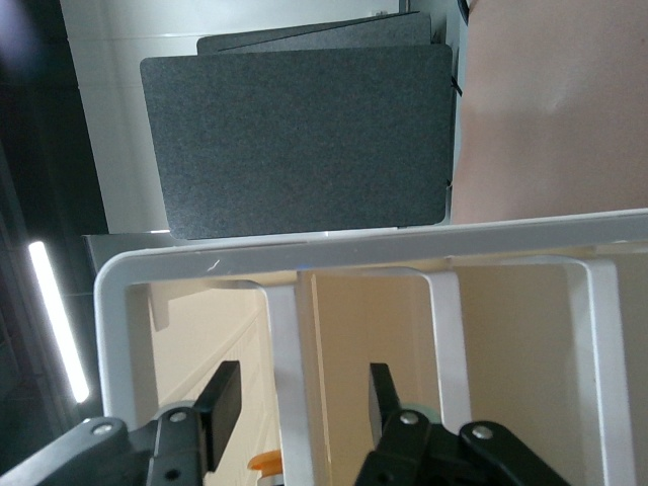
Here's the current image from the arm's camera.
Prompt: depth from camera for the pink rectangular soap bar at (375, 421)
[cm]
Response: The camera can't see the pink rectangular soap bar from here.

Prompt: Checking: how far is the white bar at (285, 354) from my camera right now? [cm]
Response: Roughly 15.6 centimetres.

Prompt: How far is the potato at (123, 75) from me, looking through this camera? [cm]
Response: I don't see a potato.

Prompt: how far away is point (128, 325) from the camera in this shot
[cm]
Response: It's about 15.2 centimetres away.

